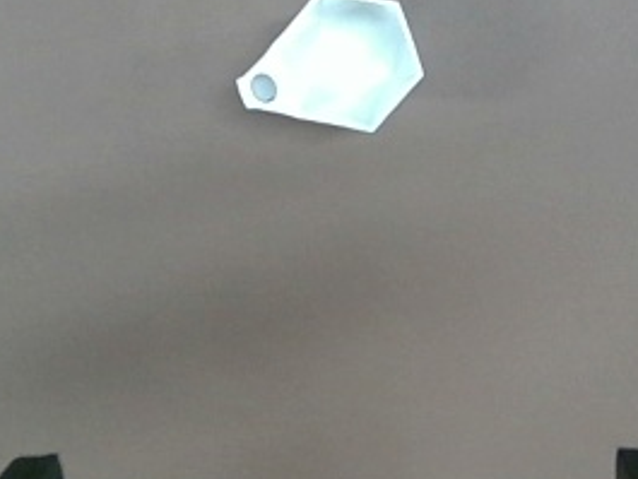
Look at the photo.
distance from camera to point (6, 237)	27.3 in
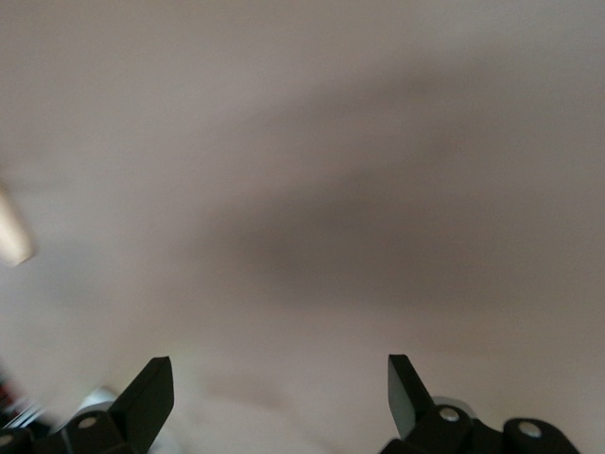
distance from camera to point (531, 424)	3.8 in
